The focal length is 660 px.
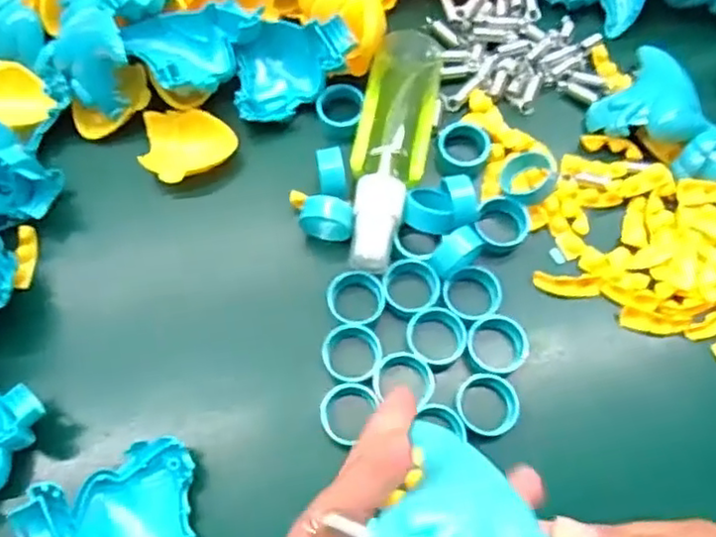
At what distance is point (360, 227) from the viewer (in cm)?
30.0

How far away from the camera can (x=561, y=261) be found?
1.027ft

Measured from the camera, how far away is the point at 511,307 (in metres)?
0.307

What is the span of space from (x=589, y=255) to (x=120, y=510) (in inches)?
9.28

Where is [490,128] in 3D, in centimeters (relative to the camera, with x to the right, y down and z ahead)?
(6.6, -7.0, 32.9)

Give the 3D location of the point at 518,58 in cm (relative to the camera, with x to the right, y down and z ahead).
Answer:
(8.4, -11.0, 34.9)

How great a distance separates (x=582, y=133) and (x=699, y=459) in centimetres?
16.4

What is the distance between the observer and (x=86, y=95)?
0.323 meters

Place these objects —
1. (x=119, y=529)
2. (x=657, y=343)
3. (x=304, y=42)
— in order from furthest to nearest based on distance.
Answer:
(x=304, y=42)
(x=657, y=343)
(x=119, y=529)

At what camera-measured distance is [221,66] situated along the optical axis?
34.2cm

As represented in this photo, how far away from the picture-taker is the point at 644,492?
0.288 m

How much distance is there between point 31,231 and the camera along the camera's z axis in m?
0.311

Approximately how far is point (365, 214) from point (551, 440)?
0.128 meters

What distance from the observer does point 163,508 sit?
265mm

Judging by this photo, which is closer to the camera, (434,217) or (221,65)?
(434,217)

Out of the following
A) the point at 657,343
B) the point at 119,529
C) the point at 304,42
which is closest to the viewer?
the point at 119,529

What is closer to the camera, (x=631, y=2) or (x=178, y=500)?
(x=178, y=500)

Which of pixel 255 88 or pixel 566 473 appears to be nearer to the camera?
pixel 566 473

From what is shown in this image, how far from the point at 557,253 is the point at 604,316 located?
1.42 inches

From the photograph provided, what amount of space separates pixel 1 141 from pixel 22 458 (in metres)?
0.145

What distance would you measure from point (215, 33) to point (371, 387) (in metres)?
0.202

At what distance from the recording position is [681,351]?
0.300 meters

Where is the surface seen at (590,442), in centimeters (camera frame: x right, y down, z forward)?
(10.2, 7.6, 29.2)
